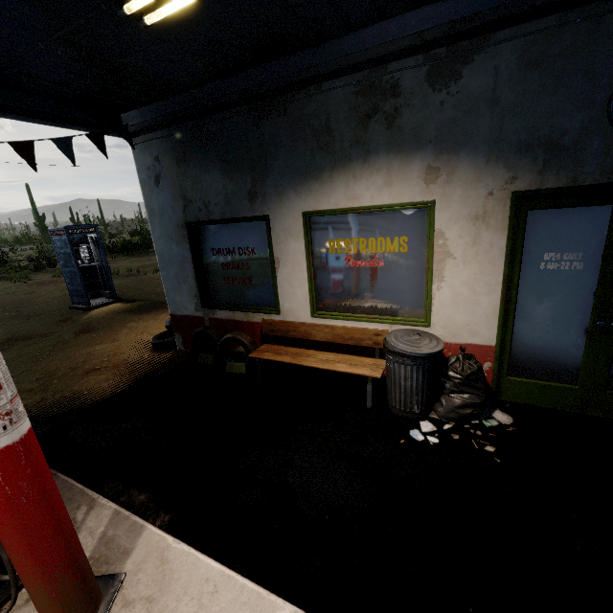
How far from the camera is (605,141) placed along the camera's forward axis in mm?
2799

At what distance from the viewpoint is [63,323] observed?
29.6 feet

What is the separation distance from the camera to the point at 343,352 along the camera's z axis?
15.5 feet

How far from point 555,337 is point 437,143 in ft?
8.47

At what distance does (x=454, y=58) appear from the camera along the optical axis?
3086mm

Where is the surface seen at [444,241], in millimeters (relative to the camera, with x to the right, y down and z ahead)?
(1643, -768, 3639)

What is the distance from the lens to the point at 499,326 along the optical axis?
3.65 m

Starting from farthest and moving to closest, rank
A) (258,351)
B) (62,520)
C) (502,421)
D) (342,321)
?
(258,351), (342,321), (502,421), (62,520)

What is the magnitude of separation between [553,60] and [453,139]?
94 cm

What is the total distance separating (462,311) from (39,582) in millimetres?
4251

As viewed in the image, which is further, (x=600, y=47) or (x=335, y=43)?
(x=335, y=43)

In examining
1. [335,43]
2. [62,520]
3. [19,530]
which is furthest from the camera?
[335,43]

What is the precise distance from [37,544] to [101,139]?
5100mm

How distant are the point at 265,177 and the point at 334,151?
3.58 ft

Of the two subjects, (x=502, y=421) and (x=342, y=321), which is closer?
(x=502, y=421)

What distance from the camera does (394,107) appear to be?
3455 millimetres

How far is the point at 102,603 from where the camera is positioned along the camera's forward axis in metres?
2.00

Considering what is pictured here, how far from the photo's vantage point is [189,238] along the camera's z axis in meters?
5.41

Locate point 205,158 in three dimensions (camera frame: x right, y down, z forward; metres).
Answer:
(-1.58, -2.31, 4.78)

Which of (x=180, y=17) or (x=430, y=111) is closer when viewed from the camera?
(x=180, y=17)

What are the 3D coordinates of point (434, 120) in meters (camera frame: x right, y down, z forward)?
(1.39, -2.02, 3.32)

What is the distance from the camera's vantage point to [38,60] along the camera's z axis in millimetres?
3252

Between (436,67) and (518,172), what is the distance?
139 centimetres
